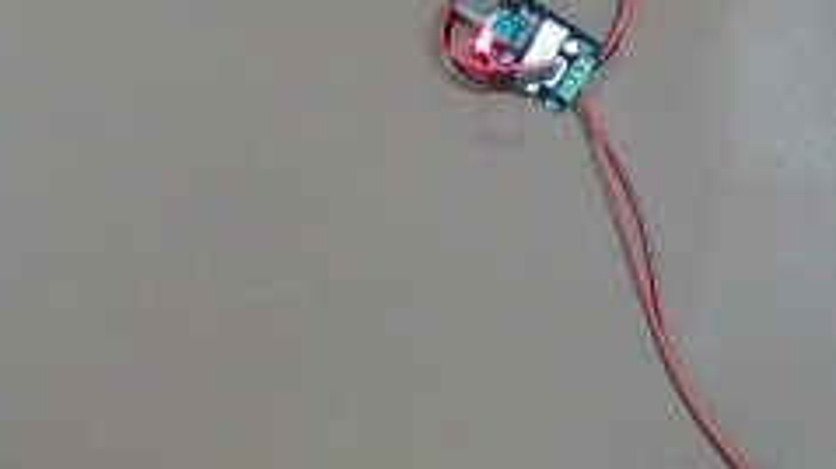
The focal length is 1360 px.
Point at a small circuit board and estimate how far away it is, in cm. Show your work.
Position in the image: (529, 43)
Edges: (484, 19), (585, 81)
Size in the image = sqrt((585 - 484)^2 + (81 - 19)^2) = 119 px
Actual size ≈ 5.1 cm
Depth = focal length * actual size / size in the image = 1360 * 5.1 / 119 = 58.3 cm
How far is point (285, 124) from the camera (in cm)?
59.4
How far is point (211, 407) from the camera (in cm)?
60.5
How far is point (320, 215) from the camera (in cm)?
59.8
